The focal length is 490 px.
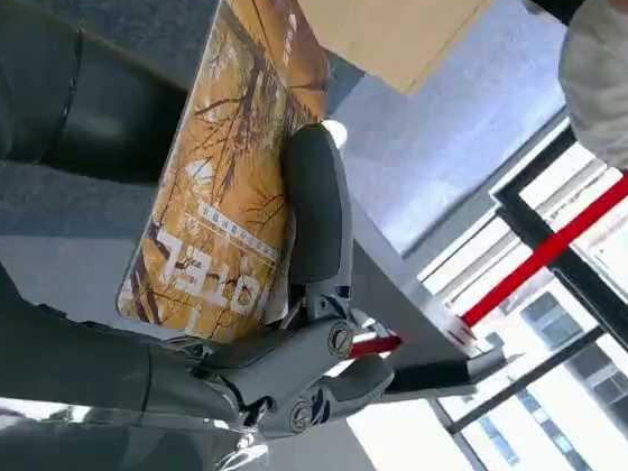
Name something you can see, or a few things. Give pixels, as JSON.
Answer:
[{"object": "card", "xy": [231, 172]}]

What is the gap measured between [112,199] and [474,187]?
8.640ft

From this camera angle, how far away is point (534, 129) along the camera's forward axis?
3.206m

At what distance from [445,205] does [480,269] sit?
0.813m

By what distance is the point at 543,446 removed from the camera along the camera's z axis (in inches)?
139.17

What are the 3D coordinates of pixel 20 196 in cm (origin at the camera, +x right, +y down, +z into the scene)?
(-83.0, -10.9, 134.6)

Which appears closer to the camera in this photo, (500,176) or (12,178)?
(12,178)

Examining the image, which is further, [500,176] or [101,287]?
[500,176]

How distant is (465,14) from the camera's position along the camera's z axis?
52.9 cm

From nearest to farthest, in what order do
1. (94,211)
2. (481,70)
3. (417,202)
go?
(94,211)
(481,70)
(417,202)

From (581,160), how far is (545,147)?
347 millimetres

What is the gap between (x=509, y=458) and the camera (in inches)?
144.17

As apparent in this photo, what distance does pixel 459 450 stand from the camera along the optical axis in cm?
373.5

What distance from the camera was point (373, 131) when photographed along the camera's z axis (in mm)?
2197

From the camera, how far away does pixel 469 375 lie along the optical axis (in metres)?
1.009

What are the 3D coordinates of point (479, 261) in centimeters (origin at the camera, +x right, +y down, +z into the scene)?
(132.6, 21.3, 392.2)

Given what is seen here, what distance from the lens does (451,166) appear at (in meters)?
2.945

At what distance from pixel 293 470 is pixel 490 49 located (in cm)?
287.8
